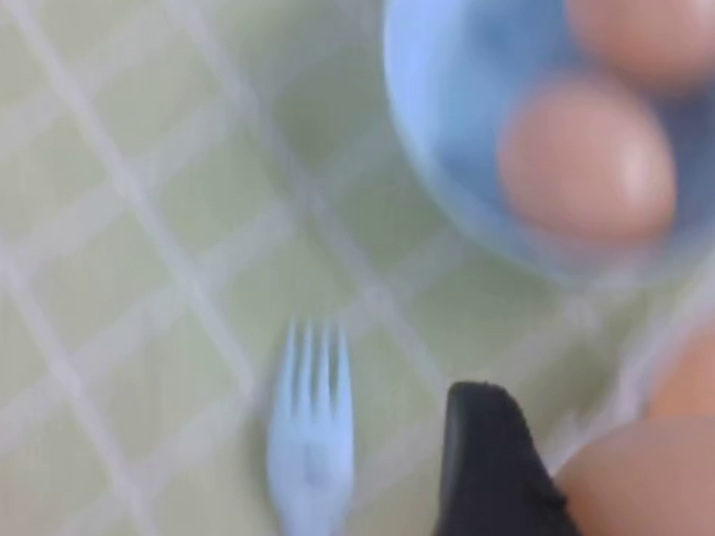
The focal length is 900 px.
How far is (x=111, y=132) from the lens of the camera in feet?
1.071

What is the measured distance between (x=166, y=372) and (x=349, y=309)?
66mm

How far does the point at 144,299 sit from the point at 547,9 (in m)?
0.165

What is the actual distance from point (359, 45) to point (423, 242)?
0.078 meters

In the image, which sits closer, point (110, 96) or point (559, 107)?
point (559, 107)

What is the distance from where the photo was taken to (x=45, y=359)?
30.8 centimetres

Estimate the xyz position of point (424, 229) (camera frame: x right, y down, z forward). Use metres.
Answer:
(0.023, -0.013, 0.304)

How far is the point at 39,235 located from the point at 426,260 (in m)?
0.139

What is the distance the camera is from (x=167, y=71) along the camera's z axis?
0.330m

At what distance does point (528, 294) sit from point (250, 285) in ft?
0.304

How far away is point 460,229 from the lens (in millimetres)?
302

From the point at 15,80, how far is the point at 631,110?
22.1 centimetres

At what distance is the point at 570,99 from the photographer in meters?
0.260

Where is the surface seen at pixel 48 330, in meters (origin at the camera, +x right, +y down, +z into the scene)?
(-0.107, 0.022, 0.310)

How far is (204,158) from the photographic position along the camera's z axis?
12.59 inches

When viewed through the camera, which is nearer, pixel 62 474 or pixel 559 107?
pixel 559 107

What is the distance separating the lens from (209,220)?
1.029 feet

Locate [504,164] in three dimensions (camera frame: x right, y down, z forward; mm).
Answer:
(43, -30, 266)

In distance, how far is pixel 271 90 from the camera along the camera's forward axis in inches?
12.73

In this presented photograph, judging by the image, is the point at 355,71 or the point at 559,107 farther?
the point at 355,71

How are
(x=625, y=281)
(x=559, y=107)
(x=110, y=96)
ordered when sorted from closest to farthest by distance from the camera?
(x=559, y=107) → (x=625, y=281) → (x=110, y=96)

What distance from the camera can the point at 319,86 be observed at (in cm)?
32.1

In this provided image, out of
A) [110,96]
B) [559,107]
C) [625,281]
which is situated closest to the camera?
[559,107]
